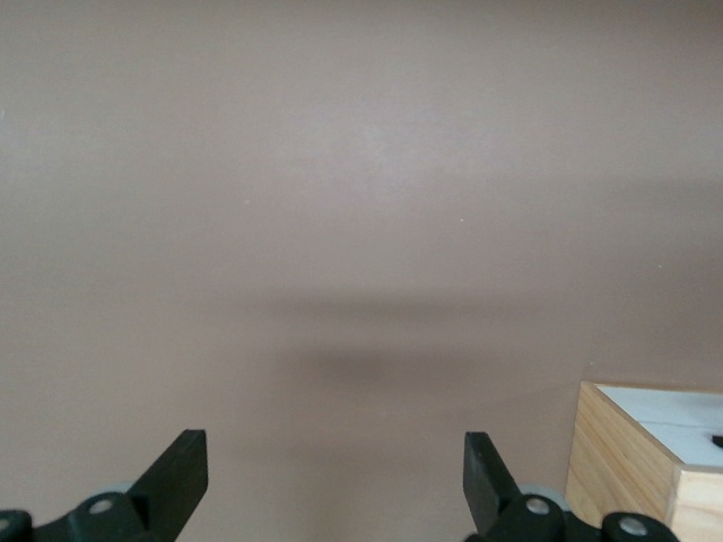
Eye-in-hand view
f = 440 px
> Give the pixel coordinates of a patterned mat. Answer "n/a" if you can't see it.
n/a
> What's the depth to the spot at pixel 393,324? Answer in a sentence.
The depth is 0.587 metres.
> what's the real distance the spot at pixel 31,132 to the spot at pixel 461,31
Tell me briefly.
Just about 0.567 metres.
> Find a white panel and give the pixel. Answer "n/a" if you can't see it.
678,409
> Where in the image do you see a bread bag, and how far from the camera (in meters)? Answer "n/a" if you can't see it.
n/a
